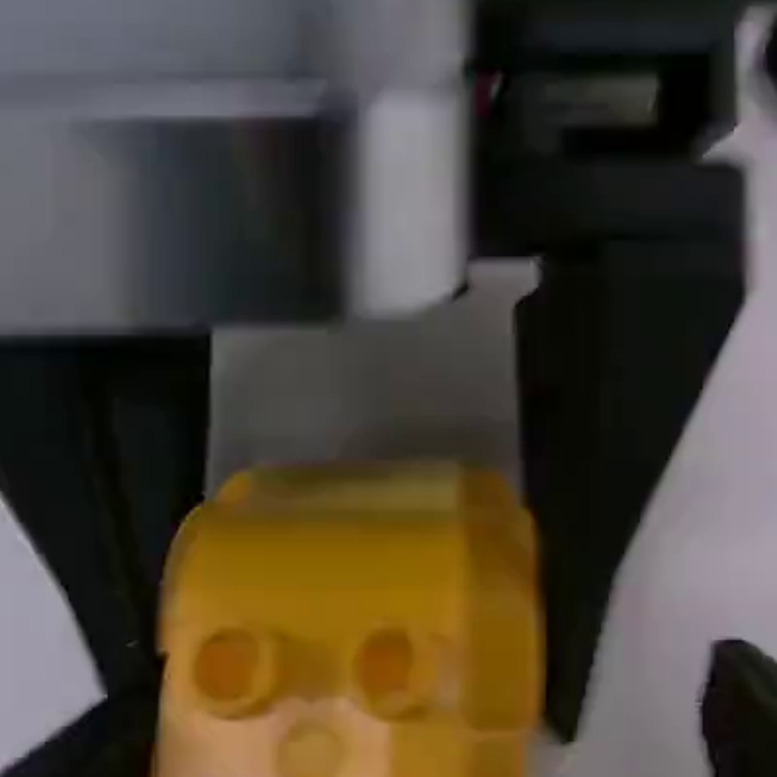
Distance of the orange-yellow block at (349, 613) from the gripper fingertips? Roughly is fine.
About 0.02 m from the orange-yellow block at (349, 613).
